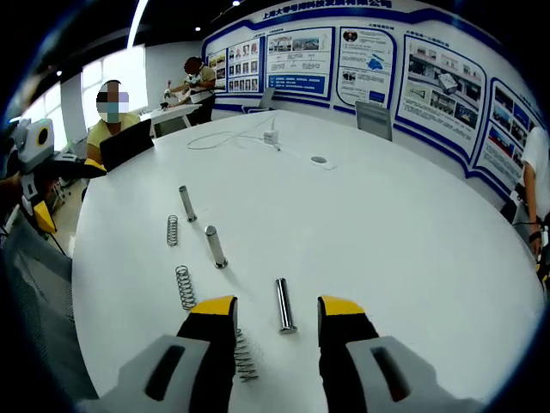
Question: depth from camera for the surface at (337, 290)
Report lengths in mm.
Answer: about 181 mm

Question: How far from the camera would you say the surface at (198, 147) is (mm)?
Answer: about 513 mm

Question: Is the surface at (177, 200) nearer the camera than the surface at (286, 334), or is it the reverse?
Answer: the surface at (286, 334)

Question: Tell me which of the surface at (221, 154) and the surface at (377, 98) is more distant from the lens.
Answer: the surface at (377, 98)

